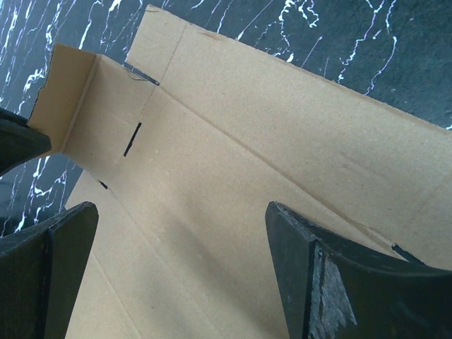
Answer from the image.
### How much space is there between your fingertips and the cardboard located at column 256, row 134 in millimetres? Number only.
59

